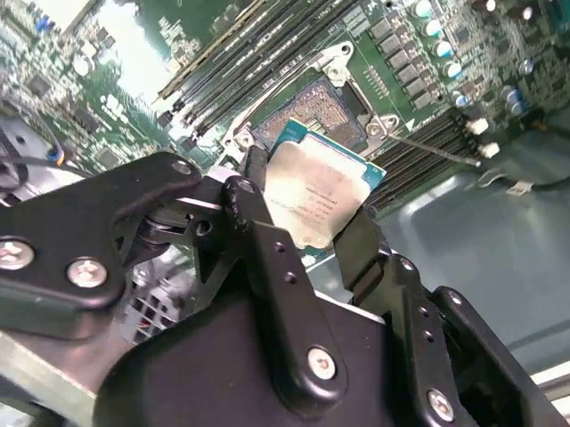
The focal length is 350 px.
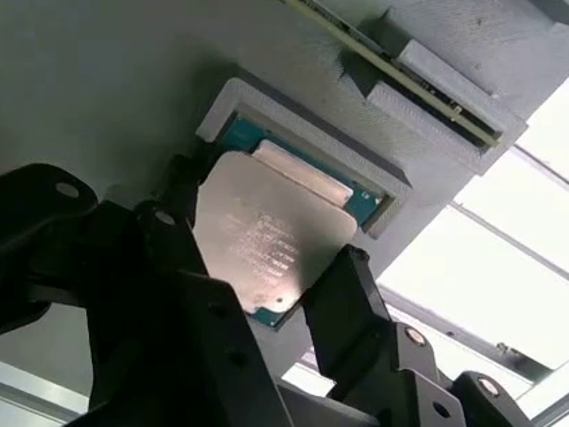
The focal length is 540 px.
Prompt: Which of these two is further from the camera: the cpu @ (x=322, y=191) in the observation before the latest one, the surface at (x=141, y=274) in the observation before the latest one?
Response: the surface at (x=141, y=274) in the observation before the latest one

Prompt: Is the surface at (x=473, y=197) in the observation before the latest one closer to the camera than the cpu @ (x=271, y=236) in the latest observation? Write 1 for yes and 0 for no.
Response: 0

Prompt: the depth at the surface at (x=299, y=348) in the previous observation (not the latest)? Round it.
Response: ~6 cm

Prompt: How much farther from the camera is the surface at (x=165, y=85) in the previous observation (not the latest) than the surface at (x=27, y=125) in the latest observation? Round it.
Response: 8 cm

